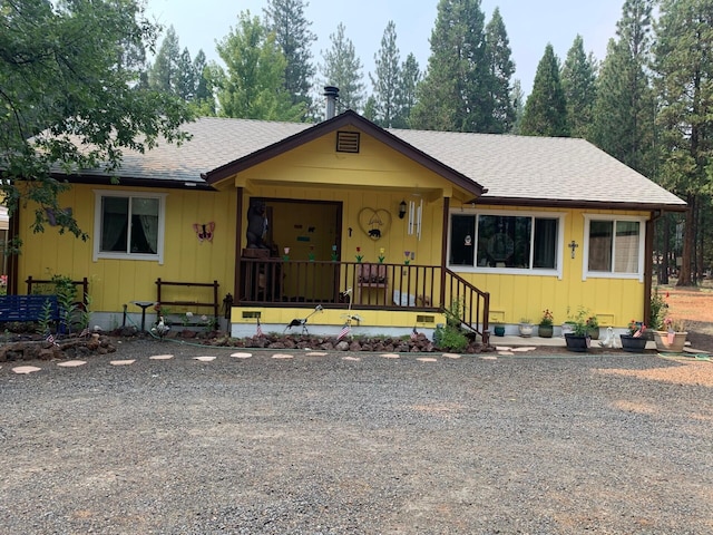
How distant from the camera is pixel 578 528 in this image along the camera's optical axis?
287 cm

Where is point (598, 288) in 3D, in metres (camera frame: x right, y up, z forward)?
(4.50, -0.38, 10.30)

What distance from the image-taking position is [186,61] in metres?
46.4

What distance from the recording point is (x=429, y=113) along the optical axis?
3781cm

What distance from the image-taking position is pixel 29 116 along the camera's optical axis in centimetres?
870

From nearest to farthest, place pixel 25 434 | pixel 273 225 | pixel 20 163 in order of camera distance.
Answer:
pixel 25 434, pixel 20 163, pixel 273 225

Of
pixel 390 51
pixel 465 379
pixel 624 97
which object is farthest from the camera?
pixel 390 51

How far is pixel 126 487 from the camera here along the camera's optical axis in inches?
126

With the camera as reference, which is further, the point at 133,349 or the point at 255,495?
the point at 133,349

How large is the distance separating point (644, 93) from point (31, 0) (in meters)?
31.5

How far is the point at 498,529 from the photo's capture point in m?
2.84

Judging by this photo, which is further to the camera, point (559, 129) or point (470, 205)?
point (559, 129)

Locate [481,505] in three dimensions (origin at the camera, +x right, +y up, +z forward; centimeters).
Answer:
(70, -133, 311)

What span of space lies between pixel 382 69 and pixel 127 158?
39.8 metres

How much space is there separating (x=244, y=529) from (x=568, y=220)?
29.6ft

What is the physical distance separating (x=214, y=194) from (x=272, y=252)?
1.57 metres

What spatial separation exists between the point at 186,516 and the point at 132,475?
708 mm

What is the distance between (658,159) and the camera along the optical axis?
29.4 meters

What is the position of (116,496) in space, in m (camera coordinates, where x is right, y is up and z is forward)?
(-1.33, -1.27, 3.08)

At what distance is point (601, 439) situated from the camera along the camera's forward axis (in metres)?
4.39

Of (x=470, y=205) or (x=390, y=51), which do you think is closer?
(x=470, y=205)

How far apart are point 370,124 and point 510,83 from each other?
35908 mm

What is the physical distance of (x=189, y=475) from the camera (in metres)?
3.39
